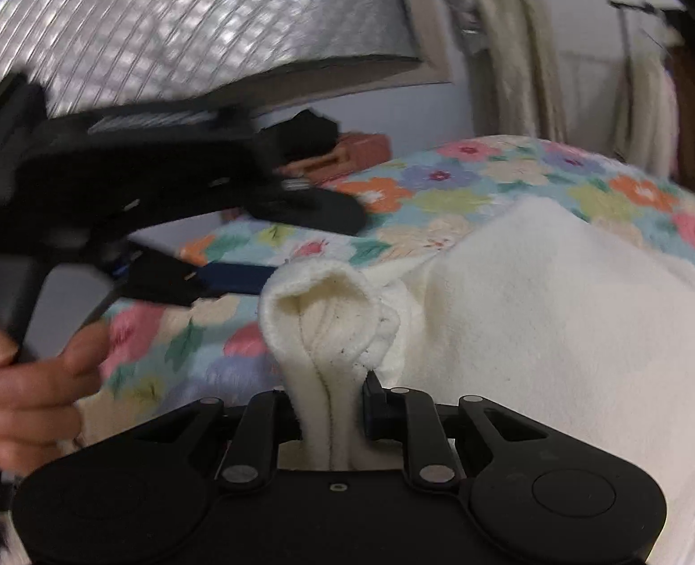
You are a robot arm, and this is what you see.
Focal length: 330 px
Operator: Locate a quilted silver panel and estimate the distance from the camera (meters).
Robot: <187, 40>, 0.641 m
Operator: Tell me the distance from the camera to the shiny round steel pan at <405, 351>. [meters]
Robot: not in view
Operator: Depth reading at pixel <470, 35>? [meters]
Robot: 0.986
